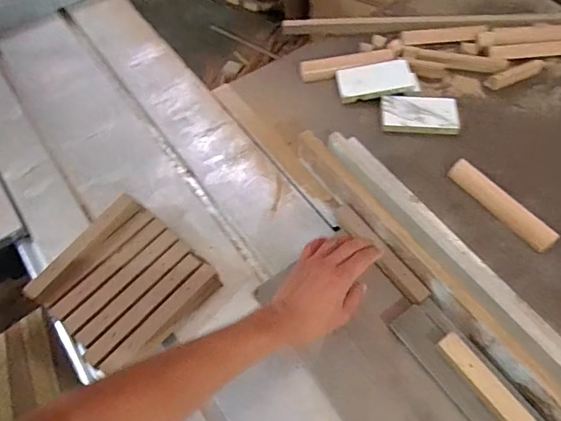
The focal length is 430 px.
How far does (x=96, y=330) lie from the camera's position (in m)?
0.546

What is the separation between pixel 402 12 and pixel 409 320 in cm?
65.2

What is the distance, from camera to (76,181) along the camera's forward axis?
2.283ft

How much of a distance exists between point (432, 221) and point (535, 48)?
1.603 ft

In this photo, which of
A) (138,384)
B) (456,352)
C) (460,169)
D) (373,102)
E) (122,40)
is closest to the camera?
(138,384)

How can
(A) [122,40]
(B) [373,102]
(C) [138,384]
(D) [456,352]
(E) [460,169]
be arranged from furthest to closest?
(A) [122,40] → (B) [373,102] → (E) [460,169] → (D) [456,352] → (C) [138,384]

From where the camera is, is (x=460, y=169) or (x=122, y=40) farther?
(x=122, y=40)

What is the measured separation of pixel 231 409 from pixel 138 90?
1.830 ft

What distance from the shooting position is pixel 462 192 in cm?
65.6

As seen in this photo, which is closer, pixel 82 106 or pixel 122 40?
pixel 82 106

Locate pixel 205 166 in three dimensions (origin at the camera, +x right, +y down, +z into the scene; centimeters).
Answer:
(-12.0, -7.1, 69.7)

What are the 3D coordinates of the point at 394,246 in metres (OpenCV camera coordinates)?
(0.157, 0.050, 0.574)

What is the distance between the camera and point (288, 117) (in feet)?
2.427

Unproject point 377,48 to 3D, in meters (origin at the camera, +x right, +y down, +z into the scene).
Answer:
(0.185, -0.306, 0.803)

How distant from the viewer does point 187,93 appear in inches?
30.48

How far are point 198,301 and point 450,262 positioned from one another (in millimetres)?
326

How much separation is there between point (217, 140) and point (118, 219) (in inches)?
8.19

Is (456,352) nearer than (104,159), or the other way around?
(456,352)

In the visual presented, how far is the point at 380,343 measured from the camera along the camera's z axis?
0.532 metres

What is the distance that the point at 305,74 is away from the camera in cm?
77.3

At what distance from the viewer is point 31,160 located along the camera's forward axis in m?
0.709

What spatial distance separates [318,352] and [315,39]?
59.3 centimetres

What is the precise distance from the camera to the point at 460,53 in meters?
0.791
